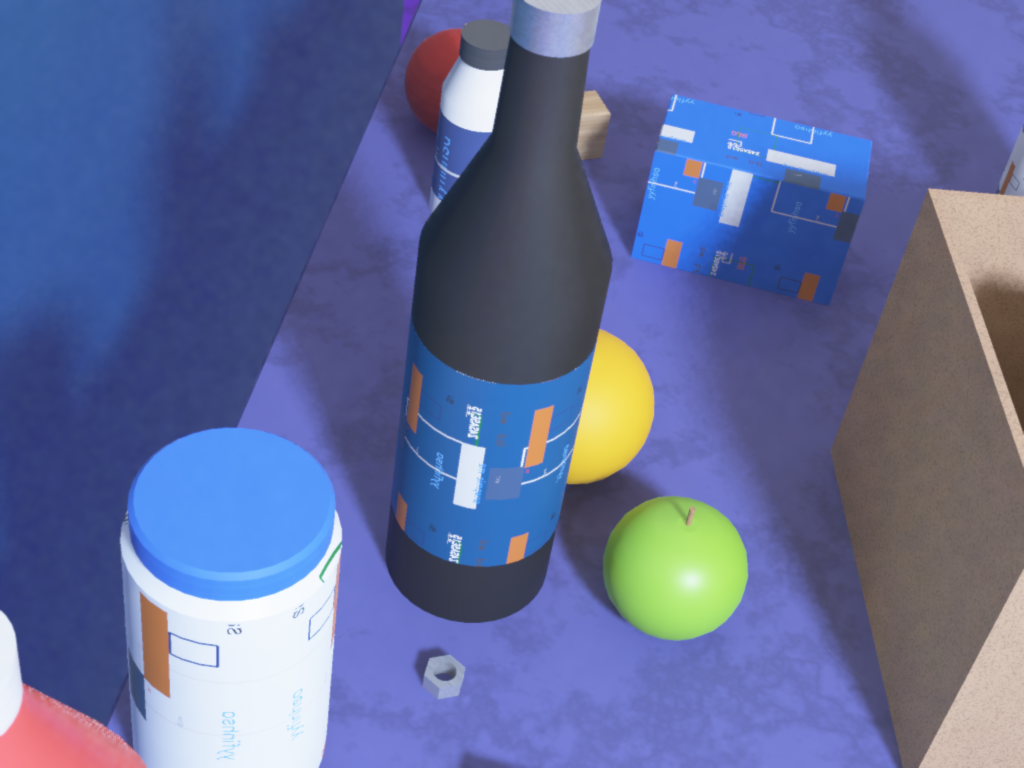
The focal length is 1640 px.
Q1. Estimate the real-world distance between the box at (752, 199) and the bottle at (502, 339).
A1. approx. 0.318 m

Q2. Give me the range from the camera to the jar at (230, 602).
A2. approx. 0.561 m

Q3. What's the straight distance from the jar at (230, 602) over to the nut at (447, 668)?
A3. approx. 0.176 m

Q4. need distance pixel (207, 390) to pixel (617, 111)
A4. approx. 0.527 m

